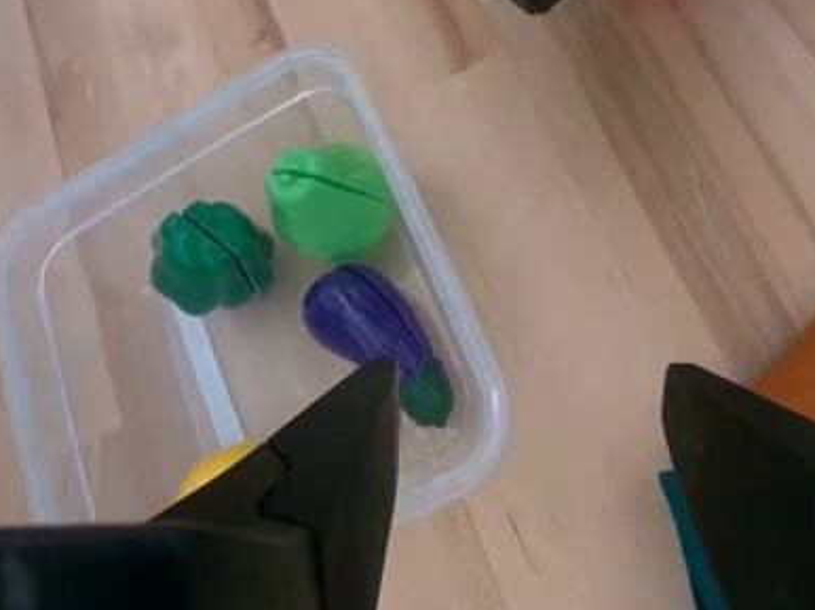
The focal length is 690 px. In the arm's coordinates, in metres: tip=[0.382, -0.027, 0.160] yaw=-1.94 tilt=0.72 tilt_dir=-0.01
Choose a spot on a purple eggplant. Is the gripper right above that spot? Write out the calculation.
Purple eggplant: pixel (366, 328)
Going straight down, the gripper lands at: (618, 450)
Error right in the picture ≈ -0.085 m
Error up in the picture ≈ 0.043 m
Picture right, in the arm's axes = (cos(yaw), sin(yaw)) = (cos(-1.94), sin(-1.94)) = (-0.361, -0.933)
Picture up, in the arm's axes = (-sin(yaw), cos(yaw)) = (0.933, -0.361)
Move = error right · picture right + error up · picture up = -0.085 · (-0.361, -0.933) + 0.043 · (0.933, -0.361) = (0.071, 0.064) m
Target = tip + move = (0.382, -0.027) + (0.071, 0.064) = (0.453, 0.037) m
Distance to move = √(0.071² + 0.064²) = 0.096 m
Lined up (within 0.02 m)? 0.096 ≥ 0.02, so no
